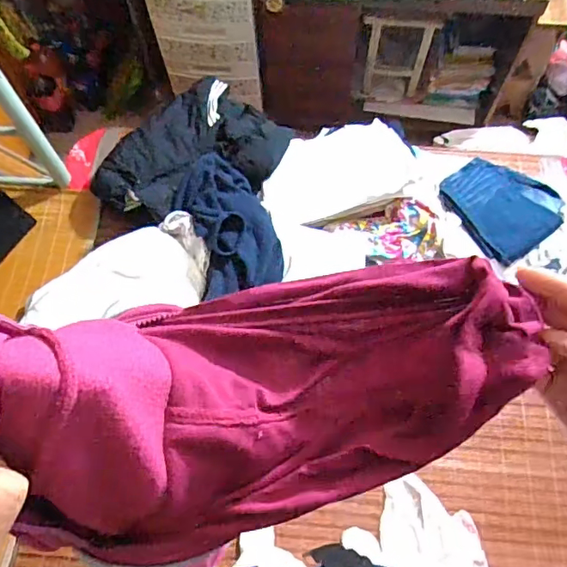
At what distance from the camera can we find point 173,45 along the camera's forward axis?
176.2 cm

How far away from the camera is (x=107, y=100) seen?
2.197m

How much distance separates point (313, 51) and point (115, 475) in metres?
1.913

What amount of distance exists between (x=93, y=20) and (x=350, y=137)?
1.194 m

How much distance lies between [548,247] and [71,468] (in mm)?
1465

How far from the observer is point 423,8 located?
169.1cm

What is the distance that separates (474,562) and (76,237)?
1.344 meters

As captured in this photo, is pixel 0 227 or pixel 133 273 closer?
pixel 133 273

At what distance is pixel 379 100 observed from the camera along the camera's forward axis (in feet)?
6.788

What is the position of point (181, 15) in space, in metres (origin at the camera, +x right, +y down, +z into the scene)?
(-0.325, -0.854, 1.681)

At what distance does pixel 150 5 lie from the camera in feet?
5.364

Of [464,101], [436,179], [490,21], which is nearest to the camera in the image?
[436,179]

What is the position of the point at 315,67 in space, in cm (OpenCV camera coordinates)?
(12.0, -80.3, 195.9)

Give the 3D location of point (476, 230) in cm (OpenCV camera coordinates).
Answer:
(53.5, -14.7, 146.3)

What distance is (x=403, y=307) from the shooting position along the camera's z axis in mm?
345

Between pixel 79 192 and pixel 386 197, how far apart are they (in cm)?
90.6

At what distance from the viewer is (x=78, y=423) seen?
0.235 metres

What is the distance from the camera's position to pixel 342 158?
59.82 inches

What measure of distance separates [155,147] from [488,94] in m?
1.270

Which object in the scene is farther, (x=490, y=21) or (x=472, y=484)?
(x=490, y=21)

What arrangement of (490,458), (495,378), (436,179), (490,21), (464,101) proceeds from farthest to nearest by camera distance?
(464,101) > (490,21) > (436,179) > (490,458) > (495,378)

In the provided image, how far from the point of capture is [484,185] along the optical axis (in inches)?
58.46

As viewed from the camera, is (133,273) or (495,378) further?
(133,273)
